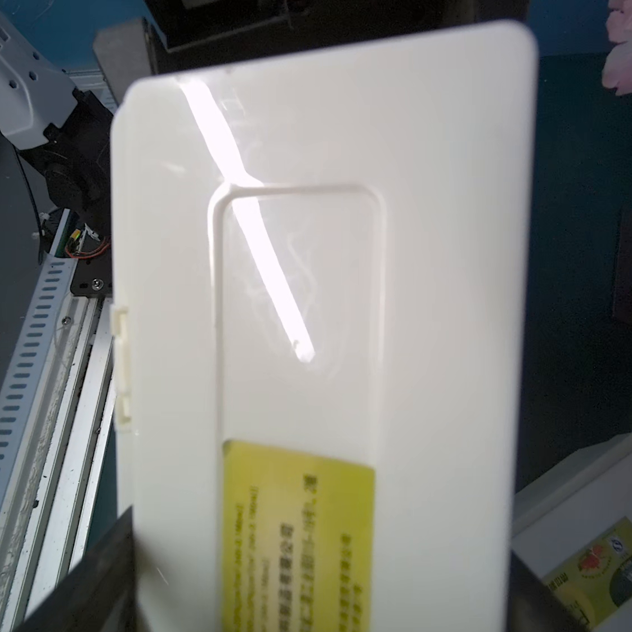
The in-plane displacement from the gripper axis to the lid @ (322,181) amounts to 0.5 centimeters to the right and 7.8 centimeters up.
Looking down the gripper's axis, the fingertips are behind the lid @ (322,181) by 0.6 centimeters.
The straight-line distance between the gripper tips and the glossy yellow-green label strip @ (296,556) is 2.6 centimeters.
